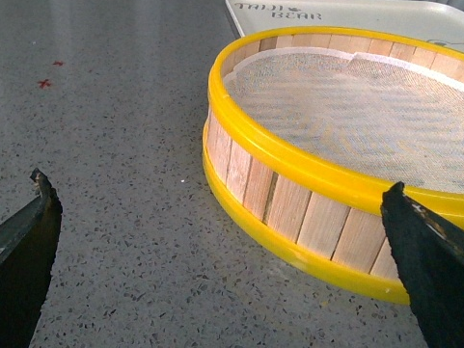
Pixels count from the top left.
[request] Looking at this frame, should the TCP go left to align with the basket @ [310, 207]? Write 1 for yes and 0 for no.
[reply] 0
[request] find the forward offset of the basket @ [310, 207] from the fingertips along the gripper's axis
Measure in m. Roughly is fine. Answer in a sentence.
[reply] The gripper's remaining advance to be level with the basket @ [310, 207] is 0.06 metres.
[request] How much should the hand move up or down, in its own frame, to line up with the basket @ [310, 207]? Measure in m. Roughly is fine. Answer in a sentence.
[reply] The up/down offset of the basket @ [310, 207] from the tool axis, in the gripper frame, is 0.06 metres down.
